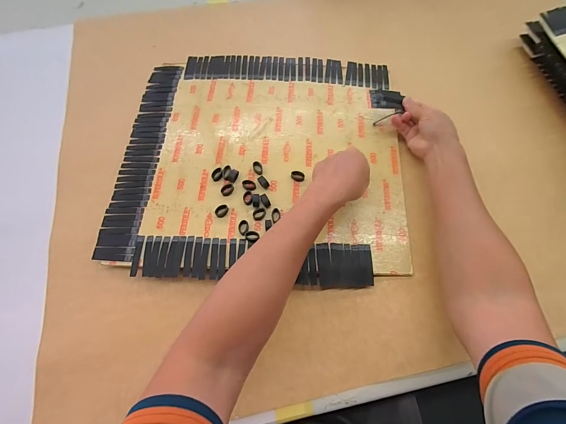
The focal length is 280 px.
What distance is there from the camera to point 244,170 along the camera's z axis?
450 mm

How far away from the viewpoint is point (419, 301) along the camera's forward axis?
38.1 cm

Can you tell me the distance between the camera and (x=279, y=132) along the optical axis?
18.78 inches

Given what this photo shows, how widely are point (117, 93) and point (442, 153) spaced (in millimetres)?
586

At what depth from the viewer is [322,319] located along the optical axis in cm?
38.3

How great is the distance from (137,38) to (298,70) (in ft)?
1.113

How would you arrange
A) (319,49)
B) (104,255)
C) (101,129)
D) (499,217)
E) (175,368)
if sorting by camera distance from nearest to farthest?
(175,368) → (104,255) → (499,217) → (101,129) → (319,49)

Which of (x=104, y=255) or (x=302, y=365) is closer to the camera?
(x=302, y=365)

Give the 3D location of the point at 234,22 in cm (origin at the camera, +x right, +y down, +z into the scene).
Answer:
(-10.3, -41.3, 61.1)

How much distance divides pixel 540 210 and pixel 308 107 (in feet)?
1.349

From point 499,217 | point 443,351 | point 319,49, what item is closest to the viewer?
point 443,351

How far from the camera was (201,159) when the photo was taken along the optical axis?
0.462 meters

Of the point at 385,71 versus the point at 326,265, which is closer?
the point at 326,265

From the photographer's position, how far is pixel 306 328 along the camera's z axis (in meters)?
0.378

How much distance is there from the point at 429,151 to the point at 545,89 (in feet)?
1.001

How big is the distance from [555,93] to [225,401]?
711 mm

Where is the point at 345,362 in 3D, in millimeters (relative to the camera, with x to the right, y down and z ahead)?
(82, 195, 361)

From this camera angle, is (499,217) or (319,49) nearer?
(499,217)

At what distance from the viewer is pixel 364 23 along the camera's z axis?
60.2 centimetres

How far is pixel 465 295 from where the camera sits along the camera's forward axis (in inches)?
12.23

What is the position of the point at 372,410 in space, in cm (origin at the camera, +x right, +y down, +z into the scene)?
(14.4, 31.7, 44.3)

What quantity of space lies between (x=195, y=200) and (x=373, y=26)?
53.3cm

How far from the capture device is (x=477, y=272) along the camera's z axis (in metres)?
0.313
